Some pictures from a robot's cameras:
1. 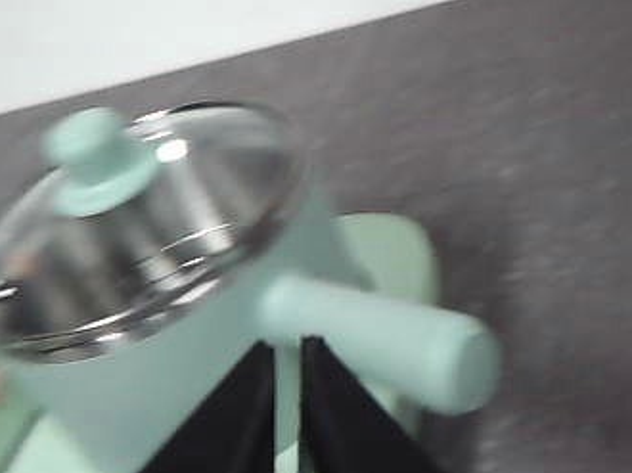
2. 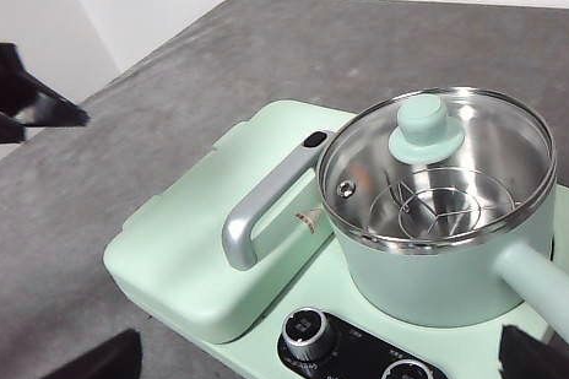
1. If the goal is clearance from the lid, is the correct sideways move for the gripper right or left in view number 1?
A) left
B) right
B) right
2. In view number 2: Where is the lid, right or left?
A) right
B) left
A) right
